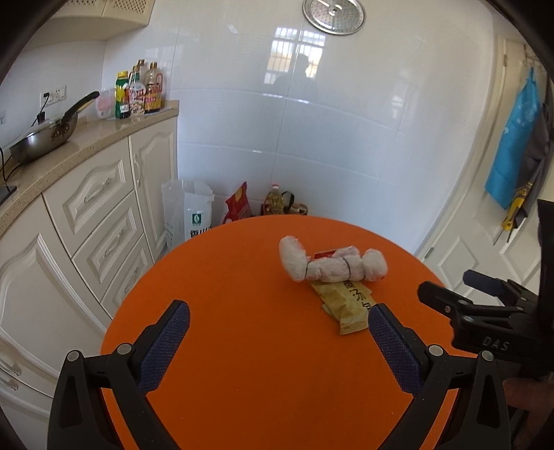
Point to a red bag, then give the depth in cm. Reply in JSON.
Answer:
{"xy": [237, 204], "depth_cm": 115.7}

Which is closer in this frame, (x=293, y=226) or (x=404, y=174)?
(x=293, y=226)

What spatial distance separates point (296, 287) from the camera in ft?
1.262

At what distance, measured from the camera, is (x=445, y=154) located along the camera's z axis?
0.989 meters

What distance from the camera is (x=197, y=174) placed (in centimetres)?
124.2

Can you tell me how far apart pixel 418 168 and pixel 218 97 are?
1.248 m

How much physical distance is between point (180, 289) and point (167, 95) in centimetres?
112.5

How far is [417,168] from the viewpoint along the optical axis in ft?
3.579

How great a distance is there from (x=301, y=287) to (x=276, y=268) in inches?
2.41

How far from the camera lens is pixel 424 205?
125.4 centimetres

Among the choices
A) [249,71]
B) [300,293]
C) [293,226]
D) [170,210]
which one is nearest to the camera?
[300,293]

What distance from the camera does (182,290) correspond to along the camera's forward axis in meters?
0.332

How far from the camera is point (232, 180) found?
1260mm

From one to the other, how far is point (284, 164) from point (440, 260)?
1.195 m

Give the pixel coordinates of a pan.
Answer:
[45, 138]

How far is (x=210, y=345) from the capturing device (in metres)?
0.275

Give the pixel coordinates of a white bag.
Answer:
(188, 211)

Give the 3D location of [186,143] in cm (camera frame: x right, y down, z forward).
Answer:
(-51.2, -52.7, 110.7)

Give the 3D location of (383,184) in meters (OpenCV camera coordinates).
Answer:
(0.683, -0.306, 1.201)

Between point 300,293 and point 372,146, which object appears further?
point 372,146
